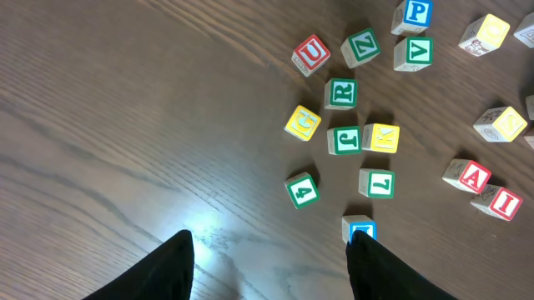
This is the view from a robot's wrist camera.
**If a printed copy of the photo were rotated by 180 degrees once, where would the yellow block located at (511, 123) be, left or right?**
left

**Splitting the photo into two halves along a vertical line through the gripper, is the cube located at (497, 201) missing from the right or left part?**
left

